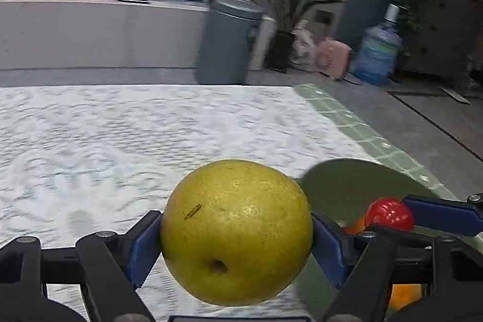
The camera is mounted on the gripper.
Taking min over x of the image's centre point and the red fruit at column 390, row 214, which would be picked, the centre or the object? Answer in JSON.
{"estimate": "the centre"}
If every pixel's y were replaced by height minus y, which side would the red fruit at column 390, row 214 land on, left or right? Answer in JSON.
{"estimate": "right"}
